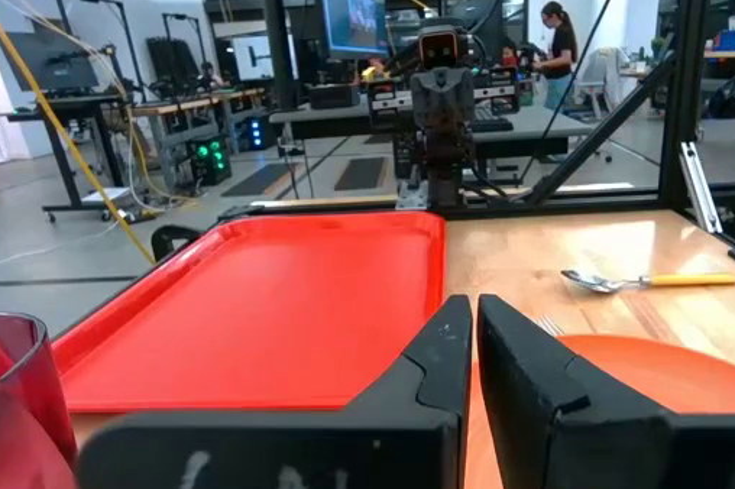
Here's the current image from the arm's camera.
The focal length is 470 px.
Would moving the gripper 20cm in its pointing direction leave it still before the tray seen at (277, 314)? True or false?
Answer: true
Quick one: is the tray seen at (277, 314) leftward of the tool tip? True or false?
Answer: true
